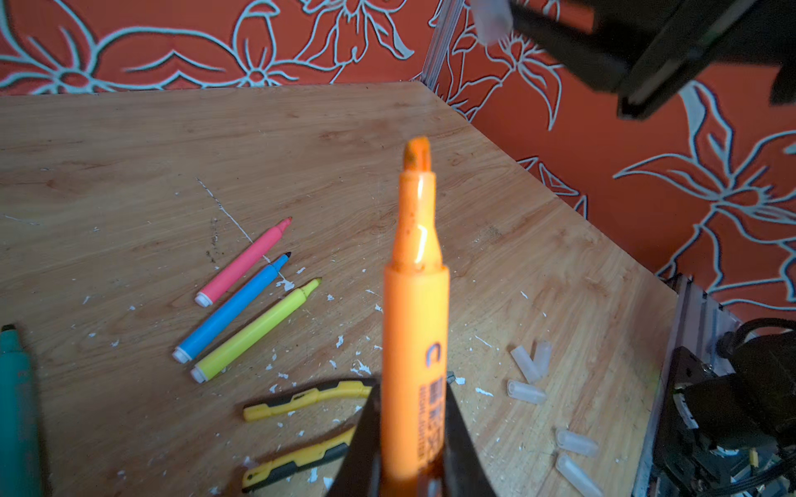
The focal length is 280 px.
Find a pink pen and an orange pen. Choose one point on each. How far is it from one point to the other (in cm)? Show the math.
Pink pen: pixel (247, 259), depth ~ 27.8 cm
Orange pen: pixel (402, 380), depth ~ 5.6 cm
Gap across the image ~ 15.7 cm
Depth gap = 27.8 - 5.6 = 22.2 cm
Total distance = sqrt(gap across the image**2 + depth gap**2) = sqrt(15.7**2 + 22.2**2) = 27.2 cm
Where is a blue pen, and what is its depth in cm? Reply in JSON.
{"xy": [219, 319], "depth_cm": 23.6}
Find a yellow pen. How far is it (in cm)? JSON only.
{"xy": [244, 338], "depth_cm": 23.4}
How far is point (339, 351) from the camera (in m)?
0.26
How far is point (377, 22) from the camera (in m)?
0.60
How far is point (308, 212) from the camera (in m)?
0.35
